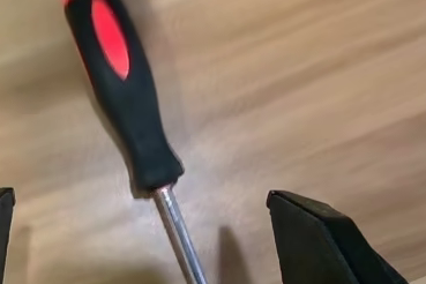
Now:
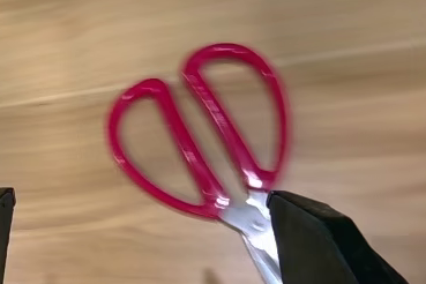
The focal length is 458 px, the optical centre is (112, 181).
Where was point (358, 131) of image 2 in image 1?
[35, 159]
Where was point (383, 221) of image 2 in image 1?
[79, 270]
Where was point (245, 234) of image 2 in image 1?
out of view
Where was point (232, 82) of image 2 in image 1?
out of view
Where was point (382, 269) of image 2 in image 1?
on the gripper
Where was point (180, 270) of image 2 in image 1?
out of view
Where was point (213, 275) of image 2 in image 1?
out of view
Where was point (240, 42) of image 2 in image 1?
out of view
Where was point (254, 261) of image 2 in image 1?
out of view
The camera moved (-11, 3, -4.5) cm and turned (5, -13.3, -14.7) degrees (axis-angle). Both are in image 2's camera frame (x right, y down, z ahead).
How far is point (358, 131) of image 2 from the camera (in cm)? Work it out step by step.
Same point in image 1: (35, 159)
Lens distortion: small
Corrected for the turn = (35, 159) rotated by (-5, 13.3, 14.7) degrees = (144, 194)
Shift in x = 144 - 358 = -214 px
Pixels from centre = 144 - 112 = 32 px
Depth = (focal length × move right - pixels from centre × move ahead) / shift = (458 × (-11) - 32 × (-4.5)) / (-214) = (-5038 - (-144)) / (-214) = -4894 / (-214) = 22.9 cm
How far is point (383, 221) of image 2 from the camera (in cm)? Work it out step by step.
Same point in image 1: (79, 270)
Lens distortion: small
Corrected for the turn = (79, 270) rotated by (-5, 13.3, 14.7) degrees = (158, 315)
Shift in x = 158 - 383 = -225 px
Pixels from centre = 158 - 112 = 46 px
Depth = (focal length × move right - pixels from centre × move ahead) / shift = (458 × (-11) - 46 × (-4.5)) / (-225) = (-5038 - (-207)) / (-225) = -4831 / (-225) = 21.5 cm
